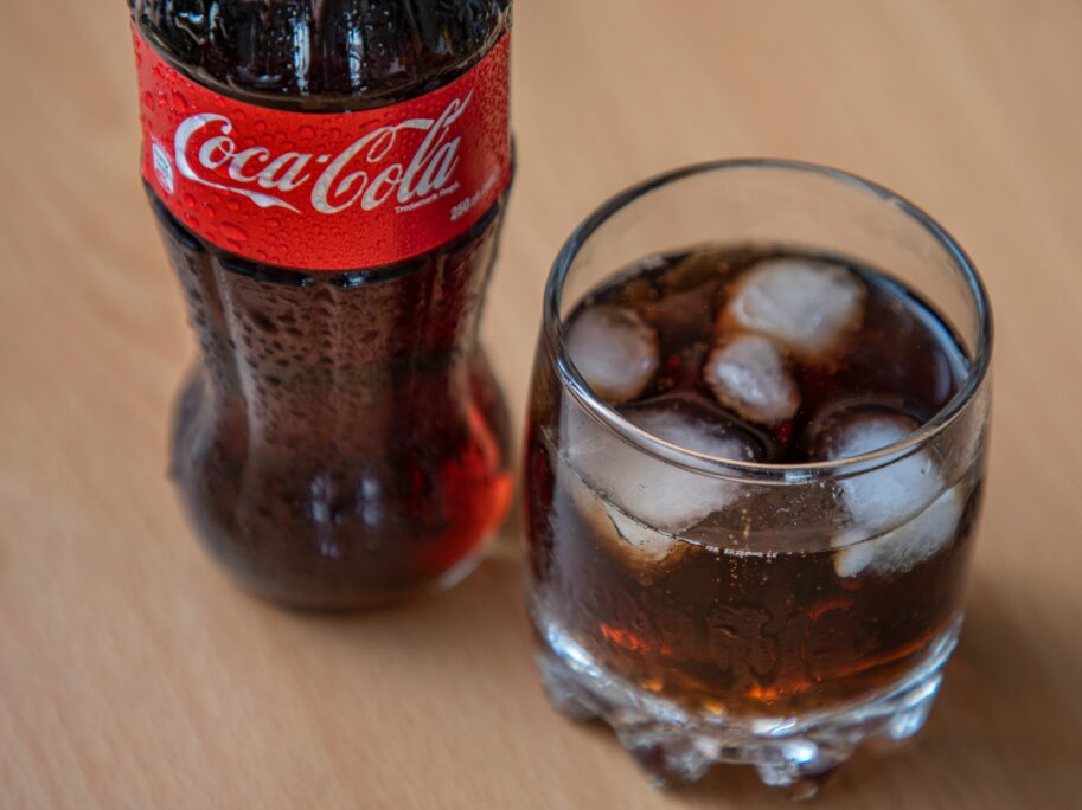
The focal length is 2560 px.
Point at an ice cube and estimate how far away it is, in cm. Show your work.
Pixel: (653, 474)
Opposite edges: (563, 450), (741, 486)
Size in the image = √((741 − 563)² + (486 − 450)²) = 182 px
Physical size ≈ 3.0 cm
Depth = focal length × physical size / size in the image = 2560 × 3.0 / 182 = 42.2 cm
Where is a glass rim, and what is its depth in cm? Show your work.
Pixel: (763, 467)
Opposite edges: (545, 314), (990, 358)
Size in the image = √((990 − 545)² + (358 − 314)²) = 447 px
Physical size ≈ 7.4 cm
Depth = focal length × physical size / size in the image = 2560 × 7.4 / 447 = 42.4 cm
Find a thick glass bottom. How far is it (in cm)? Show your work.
Pixel: (736, 737)
Opposite edges: (550, 700), (917, 728)
Size in the image = √((917 − 550)² + (728 − 700)²) = 368 px
Physical size ≈ 6.6 cm
Depth = focal length × physical size / size in the image = 2560 × 6.6 / 368 = 45.9 cm
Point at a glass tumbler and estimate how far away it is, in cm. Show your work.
Pixel: (762, 538)
Opposite edges: (728, 762), (781, 165)
Size in the image = √((781 − 728)² + (762 − 165)²) = 599 px
Physical size ≈ 10.3 cm
Depth = focal length × physical size / size in the image = 2560 × 10.3 / 599 = 44.0 cm
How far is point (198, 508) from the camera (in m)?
0.495
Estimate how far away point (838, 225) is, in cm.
47.8
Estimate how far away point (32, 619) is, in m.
0.484
